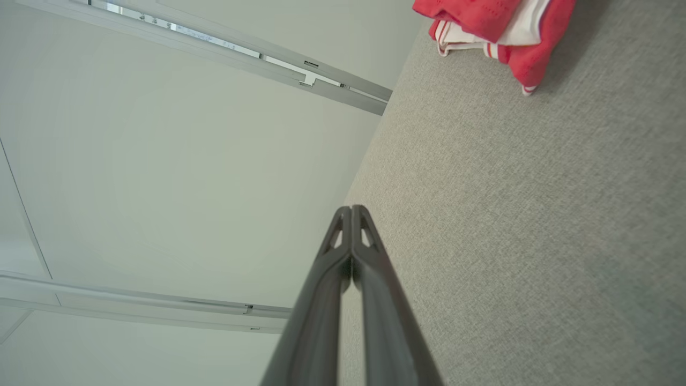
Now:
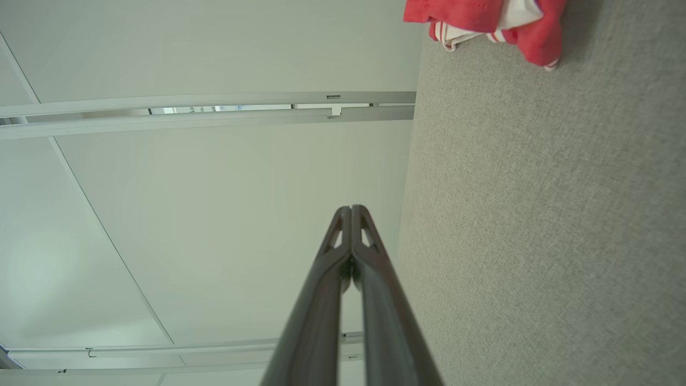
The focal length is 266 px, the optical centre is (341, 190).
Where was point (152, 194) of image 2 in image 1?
[69, 102]
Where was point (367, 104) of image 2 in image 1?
[339, 83]
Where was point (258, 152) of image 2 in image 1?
[212, 94]
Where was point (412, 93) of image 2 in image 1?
[385, 90]
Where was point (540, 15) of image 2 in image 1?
[538, 41]
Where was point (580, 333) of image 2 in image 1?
[483, 320]
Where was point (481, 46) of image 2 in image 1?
[471, 59]
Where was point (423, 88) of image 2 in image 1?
[403, 84]
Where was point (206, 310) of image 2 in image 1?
[102, 250]
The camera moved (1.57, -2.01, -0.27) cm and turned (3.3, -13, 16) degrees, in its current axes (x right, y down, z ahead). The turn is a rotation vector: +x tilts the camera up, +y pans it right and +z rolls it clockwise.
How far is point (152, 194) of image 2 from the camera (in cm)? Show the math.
Same point in image 1: (69, 102)
Lens distortion: too large to triangulate
Depth ≈ 80.8 cm
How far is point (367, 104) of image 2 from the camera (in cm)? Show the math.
Same point in image 1: (339, 83)
Lens distortion: small
Without the rotation = (339, 83) rotated by (-3.3, 13, -16) degrees = (371, 95)
Disparity in y = 95 - 104 = -9 px, too small to triangulate
Depth ≈ 70.5 cm
